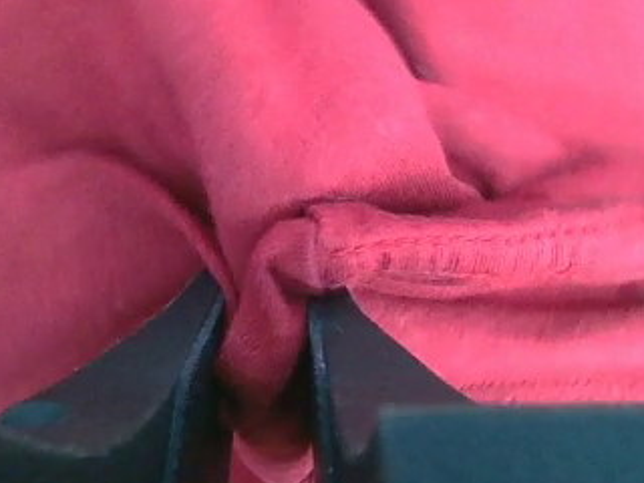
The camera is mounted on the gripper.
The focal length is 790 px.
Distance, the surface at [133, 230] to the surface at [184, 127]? About 2.0 centimetres.
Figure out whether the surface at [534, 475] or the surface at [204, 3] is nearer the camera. The surface at [534, 475].
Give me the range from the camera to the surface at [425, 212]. About 13.8 centimetres.
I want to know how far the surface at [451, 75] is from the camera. About 14.5 centimetres.
